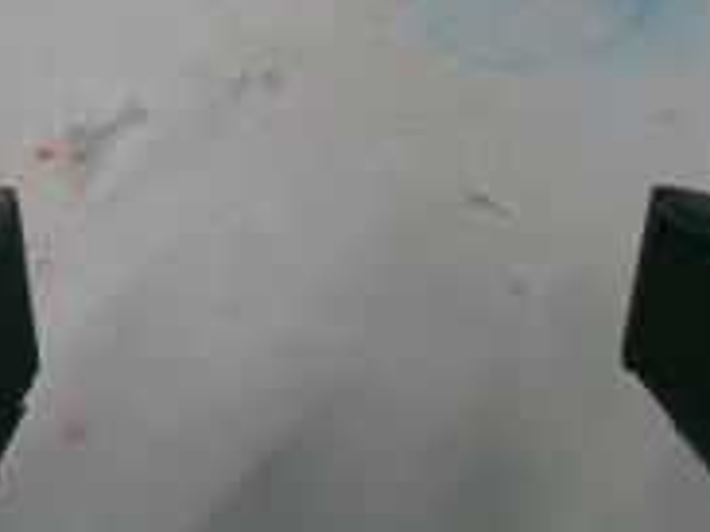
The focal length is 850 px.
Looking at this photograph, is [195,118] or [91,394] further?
[195,118]

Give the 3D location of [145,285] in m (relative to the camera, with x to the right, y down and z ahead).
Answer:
(-0.036, 0.003, 0.140)

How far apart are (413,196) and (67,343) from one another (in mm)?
62

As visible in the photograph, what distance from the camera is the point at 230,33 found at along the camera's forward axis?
168mm

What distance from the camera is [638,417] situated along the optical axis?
120 millimetres

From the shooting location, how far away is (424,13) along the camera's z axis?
164mm

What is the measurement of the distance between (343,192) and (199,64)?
0.04 metres

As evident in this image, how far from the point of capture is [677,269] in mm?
94

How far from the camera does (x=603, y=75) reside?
0.496 feet

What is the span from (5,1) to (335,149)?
0.290 ft

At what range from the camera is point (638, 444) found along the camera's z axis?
11.8cm

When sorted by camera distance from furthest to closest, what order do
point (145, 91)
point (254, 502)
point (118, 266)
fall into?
point (145, 91) > point (118, 266) > point (254, 502)

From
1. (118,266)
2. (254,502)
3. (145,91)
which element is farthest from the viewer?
(145,91)

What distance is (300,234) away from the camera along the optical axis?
142mm

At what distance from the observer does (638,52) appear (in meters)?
0.15

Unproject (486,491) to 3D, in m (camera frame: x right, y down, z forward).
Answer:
(0.018, 0.031, 0.117)

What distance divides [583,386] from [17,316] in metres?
0.08

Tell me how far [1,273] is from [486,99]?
0.297 feet

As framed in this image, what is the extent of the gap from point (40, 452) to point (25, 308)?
0.04 m

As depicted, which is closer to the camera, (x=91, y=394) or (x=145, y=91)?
(x=91, y=394)

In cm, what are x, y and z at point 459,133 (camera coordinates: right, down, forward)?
(1.8, -2.3, 14.8)

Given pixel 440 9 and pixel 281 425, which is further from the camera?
pixel 440 9

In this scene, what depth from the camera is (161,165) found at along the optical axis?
153 mm
